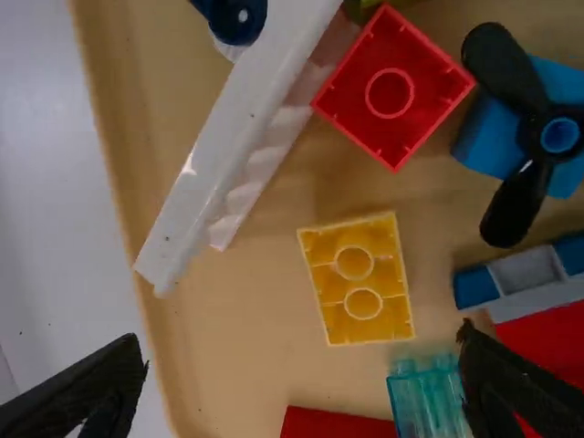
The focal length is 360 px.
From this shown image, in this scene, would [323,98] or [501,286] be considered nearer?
[323,98]

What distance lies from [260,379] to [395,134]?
13.6cm

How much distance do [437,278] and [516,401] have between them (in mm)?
72

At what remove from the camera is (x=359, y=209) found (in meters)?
0.135

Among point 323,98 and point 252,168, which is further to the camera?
point 252,168

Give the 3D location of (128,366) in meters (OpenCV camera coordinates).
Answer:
(-0.042, 0.035, 0.087)

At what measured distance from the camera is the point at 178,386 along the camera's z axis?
18.2cm

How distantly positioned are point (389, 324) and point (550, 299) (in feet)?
0.175

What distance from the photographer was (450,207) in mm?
129

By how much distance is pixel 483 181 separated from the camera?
12.4 cm

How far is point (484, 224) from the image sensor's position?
0.105m

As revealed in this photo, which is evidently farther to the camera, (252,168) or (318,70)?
(252,168)

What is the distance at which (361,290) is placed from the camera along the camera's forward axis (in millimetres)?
124

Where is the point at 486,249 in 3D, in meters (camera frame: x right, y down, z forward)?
(0.070, 0.010, 0.132)

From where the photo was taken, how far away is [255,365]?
0.174m

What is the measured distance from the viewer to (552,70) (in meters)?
0.093
